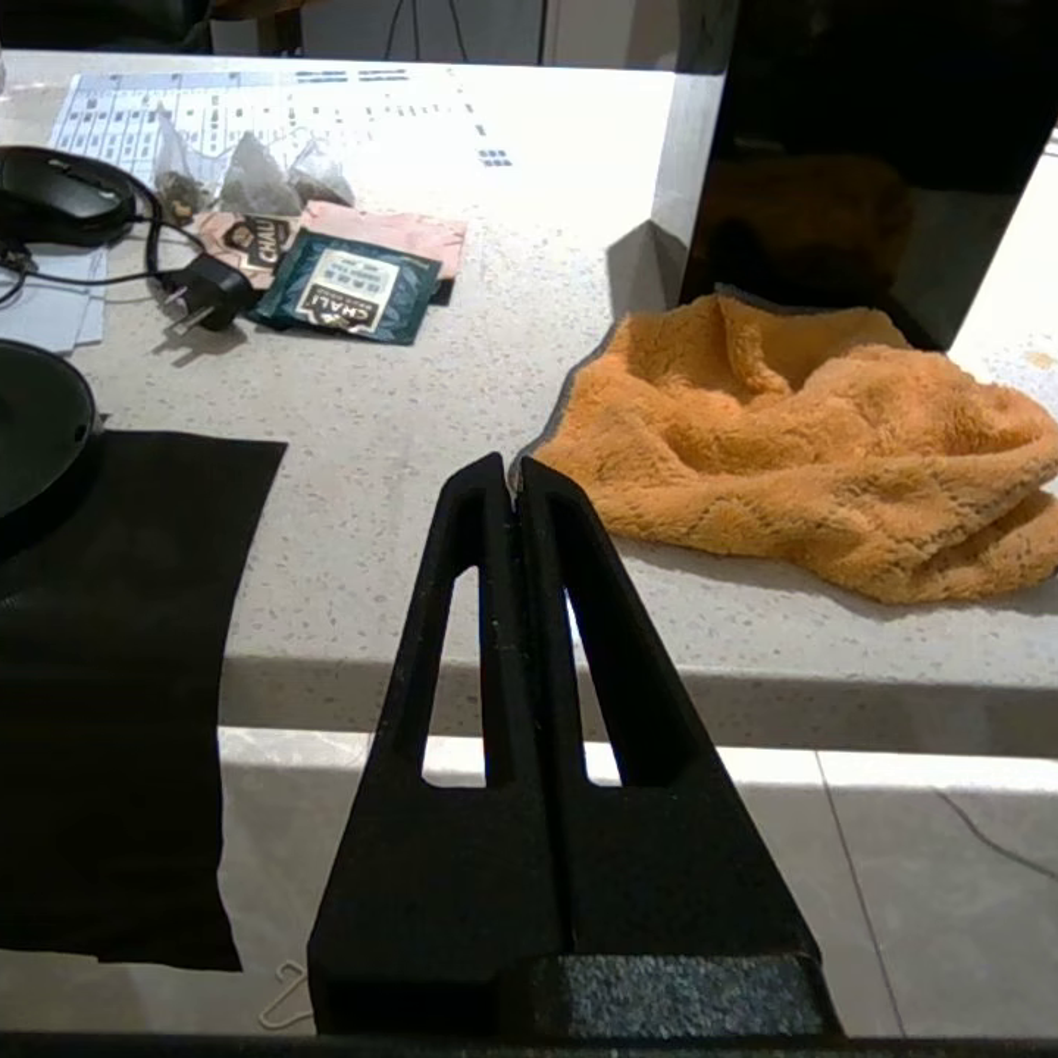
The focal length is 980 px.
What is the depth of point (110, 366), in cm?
42.9
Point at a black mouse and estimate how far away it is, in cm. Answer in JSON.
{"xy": [46, 196], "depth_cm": 49.9}
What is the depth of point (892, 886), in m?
1.175
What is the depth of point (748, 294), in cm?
43.8
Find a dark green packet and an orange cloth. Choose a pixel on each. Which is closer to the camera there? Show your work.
Dark green packet: at (351, 288), depth ≈ 46.8 cm
Orange cloth: at (763, 435), depth ≈ 36.9 cm
Depths: 36.9 < 46.8
Closer to the camera: orange cloth
